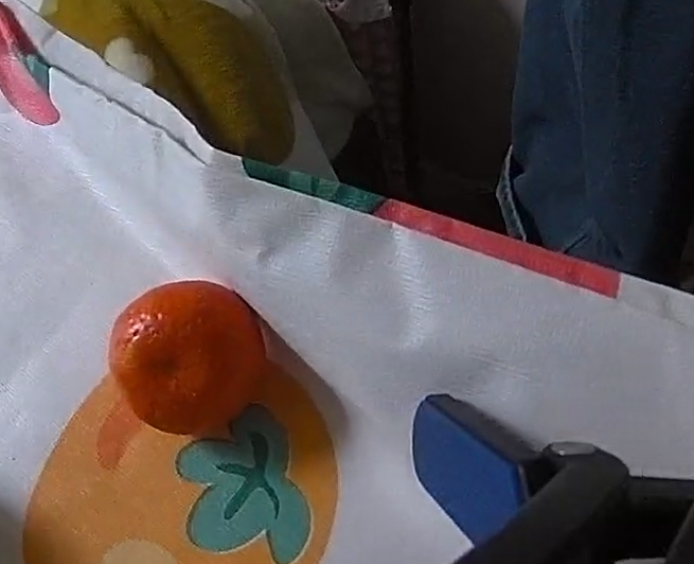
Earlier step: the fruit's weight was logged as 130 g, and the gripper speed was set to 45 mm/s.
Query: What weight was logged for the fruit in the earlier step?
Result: The fruit's weight was logged as 130 g.
Query: Less than 40 cm between the lens and the small orange mandarin at 187,352? Reply YES or NO.
Result: YES.
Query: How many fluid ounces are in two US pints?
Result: Two US pints are 32 US fluid ounces.
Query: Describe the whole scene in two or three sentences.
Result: A round orange citrus fruit sits on a white cloth printed with colourful fruit-like designs. Part of a black gripper with a blue pad reaches in from the lower right. Behind the edge of the cloth are a dark blue fabric item and another fabric with a mustard-yellow patch.
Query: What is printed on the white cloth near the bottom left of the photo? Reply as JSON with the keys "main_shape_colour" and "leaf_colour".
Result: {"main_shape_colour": "orange", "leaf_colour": "green"}
Query: What's the camera's distance to pixel 285,83?
Result: The depth is 61.0 cm.
